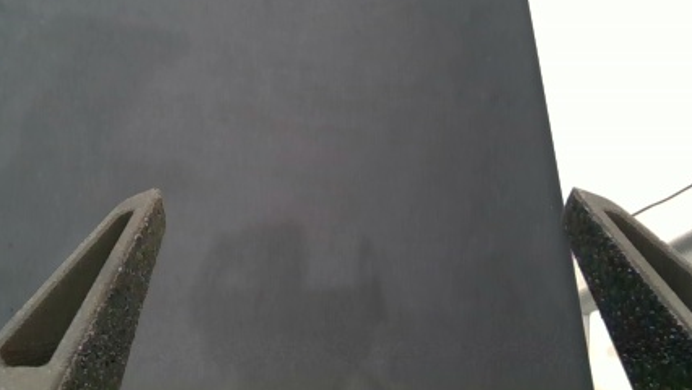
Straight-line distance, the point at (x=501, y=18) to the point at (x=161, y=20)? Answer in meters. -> Straight line: 0.324 meters.
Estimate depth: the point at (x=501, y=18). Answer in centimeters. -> It's roughly 54.3 centimeters from the lens.
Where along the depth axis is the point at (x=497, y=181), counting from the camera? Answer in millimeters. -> Somewhere near 445 millimeters.
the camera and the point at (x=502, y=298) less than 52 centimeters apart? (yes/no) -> Yes.
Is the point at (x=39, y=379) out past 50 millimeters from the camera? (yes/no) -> Yes.
